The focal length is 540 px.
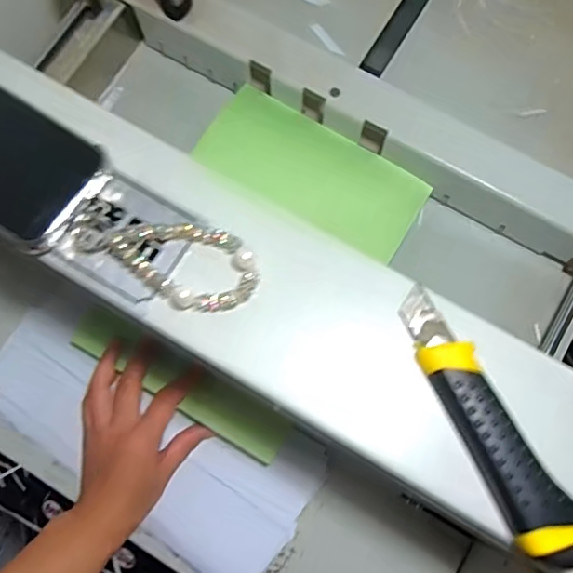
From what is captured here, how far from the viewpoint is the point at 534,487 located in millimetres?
260

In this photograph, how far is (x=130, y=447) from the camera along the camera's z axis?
1.401 ft

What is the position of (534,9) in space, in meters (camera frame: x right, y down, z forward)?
(0.270, -0.295, 0.606)

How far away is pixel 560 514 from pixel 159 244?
10.42 inches

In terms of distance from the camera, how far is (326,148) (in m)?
0.513

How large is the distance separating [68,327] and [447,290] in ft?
1.227

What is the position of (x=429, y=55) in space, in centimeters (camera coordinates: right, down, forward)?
(15.3, -24.1, 59.4)

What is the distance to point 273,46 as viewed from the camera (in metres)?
0.557

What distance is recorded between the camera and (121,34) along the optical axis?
57.2cm

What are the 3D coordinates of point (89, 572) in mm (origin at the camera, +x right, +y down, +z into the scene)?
(-148, 219, 391)

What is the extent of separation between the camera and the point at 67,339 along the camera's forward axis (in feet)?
1.665

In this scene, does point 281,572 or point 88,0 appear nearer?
point 281,572

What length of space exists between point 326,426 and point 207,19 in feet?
1.361

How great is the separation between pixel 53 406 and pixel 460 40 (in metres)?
0.559

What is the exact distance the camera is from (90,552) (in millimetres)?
395

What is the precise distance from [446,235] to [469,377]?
29.0cm

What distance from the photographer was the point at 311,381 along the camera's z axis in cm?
31.0

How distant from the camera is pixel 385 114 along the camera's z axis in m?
0.568

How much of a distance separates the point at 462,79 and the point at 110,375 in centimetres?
46.9
